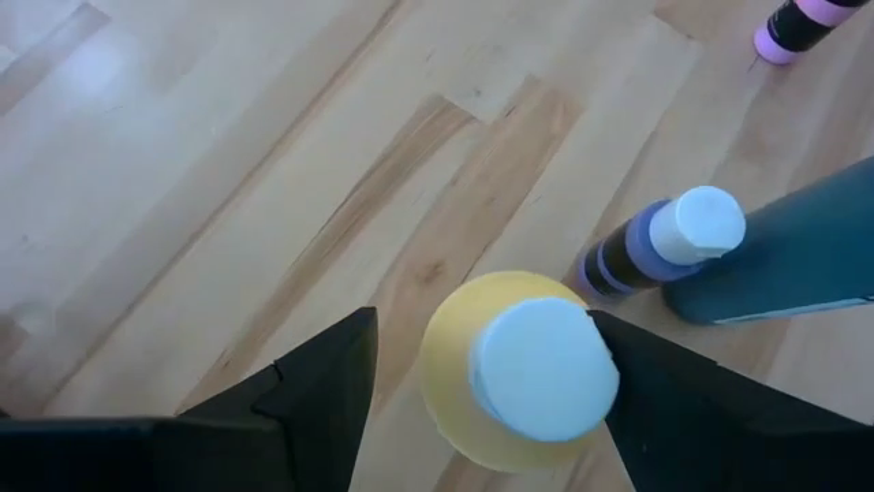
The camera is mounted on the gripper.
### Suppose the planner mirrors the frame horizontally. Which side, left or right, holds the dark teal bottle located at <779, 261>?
left

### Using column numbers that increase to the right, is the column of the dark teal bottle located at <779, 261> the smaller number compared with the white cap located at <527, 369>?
no

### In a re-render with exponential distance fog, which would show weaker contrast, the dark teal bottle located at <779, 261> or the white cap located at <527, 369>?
the dark teal bottle

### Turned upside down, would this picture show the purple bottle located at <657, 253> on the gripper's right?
no

